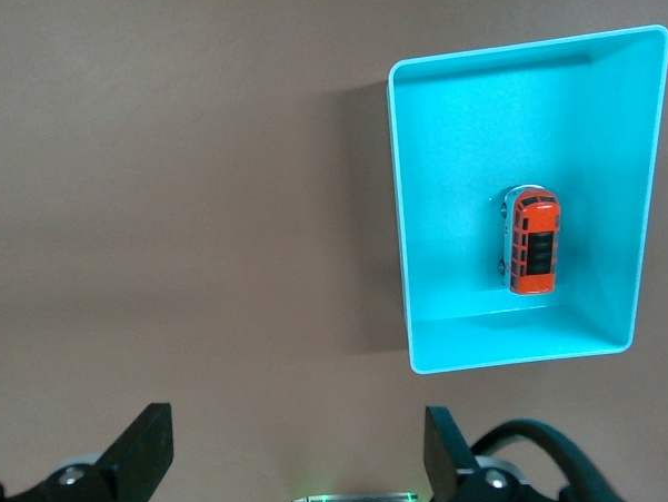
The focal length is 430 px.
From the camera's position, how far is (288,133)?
0.487m

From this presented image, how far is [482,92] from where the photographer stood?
1.555 ft

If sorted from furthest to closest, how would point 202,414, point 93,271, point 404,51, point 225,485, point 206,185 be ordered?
point 225,485
point 202,414
point 93,271
point 206,185
point 404,51

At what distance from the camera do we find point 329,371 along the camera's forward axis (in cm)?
58.5

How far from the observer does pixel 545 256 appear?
48.0 cm

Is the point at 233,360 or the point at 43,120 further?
the point at 233,360

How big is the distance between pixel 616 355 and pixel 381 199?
1.279ft

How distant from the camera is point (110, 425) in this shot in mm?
615

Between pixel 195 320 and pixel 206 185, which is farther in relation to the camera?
pixel 195 320

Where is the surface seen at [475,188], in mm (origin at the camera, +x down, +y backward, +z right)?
(-73, -508, 166)

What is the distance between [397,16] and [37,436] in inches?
29.27

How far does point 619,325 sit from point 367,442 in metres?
0.367

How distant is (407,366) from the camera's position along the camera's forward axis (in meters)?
0.584

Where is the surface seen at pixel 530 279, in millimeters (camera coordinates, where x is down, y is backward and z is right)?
(33, -490, 224)

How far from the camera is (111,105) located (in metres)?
0.476

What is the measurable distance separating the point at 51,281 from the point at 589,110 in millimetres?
671

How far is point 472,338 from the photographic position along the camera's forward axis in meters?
0.509

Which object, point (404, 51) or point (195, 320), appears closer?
point (404, 51)

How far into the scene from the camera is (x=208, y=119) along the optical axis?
0.482 metres

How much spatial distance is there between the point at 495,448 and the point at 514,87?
378mm

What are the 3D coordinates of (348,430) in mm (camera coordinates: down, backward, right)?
(259, -617, 21)

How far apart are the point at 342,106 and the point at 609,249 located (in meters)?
0.323

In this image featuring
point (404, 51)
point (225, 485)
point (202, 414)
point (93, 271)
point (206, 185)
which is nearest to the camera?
point (404, 51)
